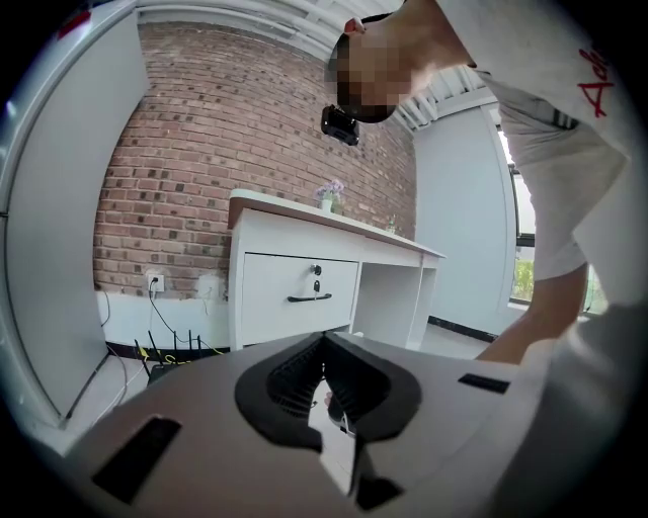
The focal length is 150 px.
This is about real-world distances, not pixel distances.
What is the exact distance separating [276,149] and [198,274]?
835 mm

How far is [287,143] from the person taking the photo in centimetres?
80.8

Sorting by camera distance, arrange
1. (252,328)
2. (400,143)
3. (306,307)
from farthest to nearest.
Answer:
(400,143), (306,307), (252,328)

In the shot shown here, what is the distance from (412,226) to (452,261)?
63.0cm

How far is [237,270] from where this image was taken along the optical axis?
250mm

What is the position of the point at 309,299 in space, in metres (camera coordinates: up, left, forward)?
(-0.092, 0.027, 0.324)

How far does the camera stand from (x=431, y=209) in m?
1.589

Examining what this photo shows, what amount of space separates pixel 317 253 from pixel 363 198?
3.469 ft

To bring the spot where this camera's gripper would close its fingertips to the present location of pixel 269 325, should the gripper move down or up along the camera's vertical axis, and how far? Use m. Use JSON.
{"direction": "down", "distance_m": 0.088}

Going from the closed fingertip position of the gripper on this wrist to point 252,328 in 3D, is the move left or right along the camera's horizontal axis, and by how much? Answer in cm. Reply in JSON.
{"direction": "left", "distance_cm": 14.7}

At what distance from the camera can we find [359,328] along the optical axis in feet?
3.318

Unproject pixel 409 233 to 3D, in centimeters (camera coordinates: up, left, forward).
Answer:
(30.3, -105.9, 167.5)

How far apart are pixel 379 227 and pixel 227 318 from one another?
1361mm

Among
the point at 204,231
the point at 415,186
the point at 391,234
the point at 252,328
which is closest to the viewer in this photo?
the point at 252,328

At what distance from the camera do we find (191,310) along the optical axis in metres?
0.623

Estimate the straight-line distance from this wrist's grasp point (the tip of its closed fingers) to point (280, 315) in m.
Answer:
0.230

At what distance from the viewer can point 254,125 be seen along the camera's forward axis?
0.685 m

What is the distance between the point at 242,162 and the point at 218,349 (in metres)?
1.030

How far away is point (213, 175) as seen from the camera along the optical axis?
2.054 feet

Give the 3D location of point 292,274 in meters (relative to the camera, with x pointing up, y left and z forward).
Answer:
(-0.035, 0.062, 0.314)

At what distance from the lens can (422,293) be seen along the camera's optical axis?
929mm

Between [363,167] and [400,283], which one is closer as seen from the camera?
[400,283]

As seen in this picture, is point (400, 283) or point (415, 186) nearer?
point (400, 283)

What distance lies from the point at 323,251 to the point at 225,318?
2.353ft

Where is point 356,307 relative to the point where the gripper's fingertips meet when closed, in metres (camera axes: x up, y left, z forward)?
(-0.302, -0.246, 0.947)

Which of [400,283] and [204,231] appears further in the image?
[400,283]

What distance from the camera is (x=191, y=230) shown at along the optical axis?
1.999 feet
